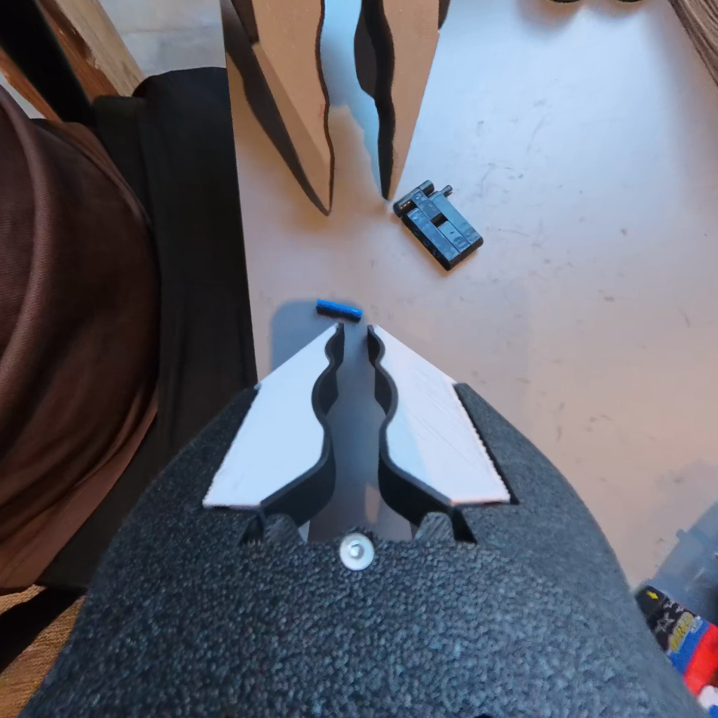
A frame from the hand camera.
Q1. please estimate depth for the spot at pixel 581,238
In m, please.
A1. Estimated at 0.170 meters.

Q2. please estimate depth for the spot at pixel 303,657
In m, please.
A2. Estimated at 0.040 meters.

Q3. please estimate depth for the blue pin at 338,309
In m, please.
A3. Estimated at 0.152 meters.

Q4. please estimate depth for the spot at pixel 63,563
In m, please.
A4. Estimated at 0.212 meters.

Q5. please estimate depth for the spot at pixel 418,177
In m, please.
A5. Estimated at 0.173 meters.

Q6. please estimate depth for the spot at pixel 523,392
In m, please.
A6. Estimated at 0.154 meters.

